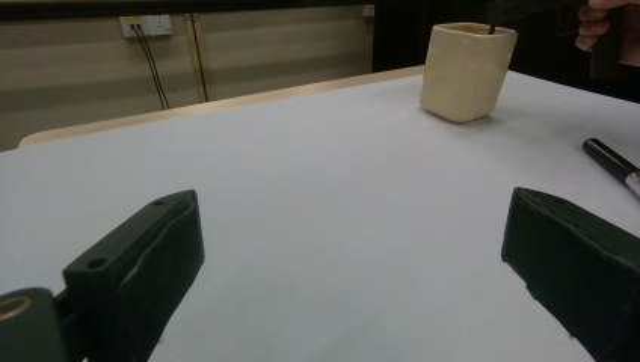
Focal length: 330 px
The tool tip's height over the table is 11 centimeters.
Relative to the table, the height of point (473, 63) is 8 centimeters.
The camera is 18 centimeters above the table.
